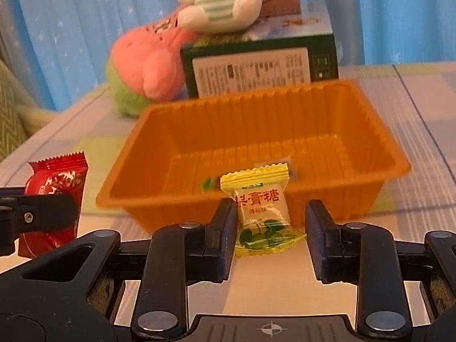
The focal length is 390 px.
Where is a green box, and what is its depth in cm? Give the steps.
Pixel: (282, 50)
Opposite edges: (182, 63), (334, 37)
Size in pixels = √((334 − 182)² + (63 − 37)²) = 154 px
Real size ≈ 20.3 cm
Distance = focal length × real size ÷ size in pixels = 390 × 20.3 ÷ 154 = 51.4 cm
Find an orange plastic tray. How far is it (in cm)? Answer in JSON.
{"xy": [339, 151], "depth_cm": 46.6}
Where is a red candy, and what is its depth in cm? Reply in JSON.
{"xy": [56, 174], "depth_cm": 19.6}
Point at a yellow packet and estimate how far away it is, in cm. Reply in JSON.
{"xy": [267, 231], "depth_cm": 14.5}
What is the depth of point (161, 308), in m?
0.060
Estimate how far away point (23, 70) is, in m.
1.315
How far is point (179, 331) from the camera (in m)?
0.055
